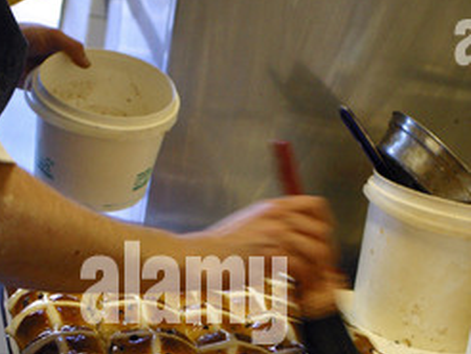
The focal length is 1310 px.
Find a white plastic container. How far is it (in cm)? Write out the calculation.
Position in the image: (100, 127)
Endpoints: (96, 209), (104, 50)
Span in the image = √((104 − 96)² + (209 − 50)²) = 159 px
Actual span ≈ 18.0 cm
Depth = focal length × actual span ÷ span in the image = 1310 × 18.0 ÷ 159 = 148.3 cm
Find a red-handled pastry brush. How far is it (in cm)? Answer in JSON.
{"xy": [320, 297], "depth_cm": 141.5}
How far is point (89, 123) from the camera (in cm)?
142.5
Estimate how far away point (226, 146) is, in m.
1.721
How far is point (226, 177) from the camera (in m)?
1.739
